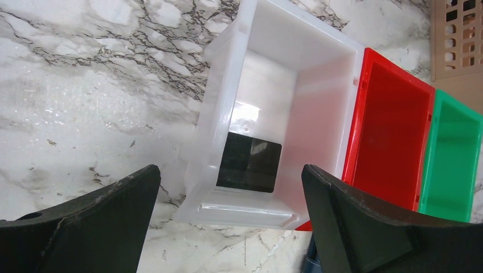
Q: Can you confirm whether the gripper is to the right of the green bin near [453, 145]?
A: no
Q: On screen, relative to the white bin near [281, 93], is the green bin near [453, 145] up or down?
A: down
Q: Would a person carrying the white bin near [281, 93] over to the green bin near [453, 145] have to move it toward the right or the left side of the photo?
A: right
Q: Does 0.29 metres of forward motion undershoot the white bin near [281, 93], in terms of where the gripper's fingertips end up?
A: no
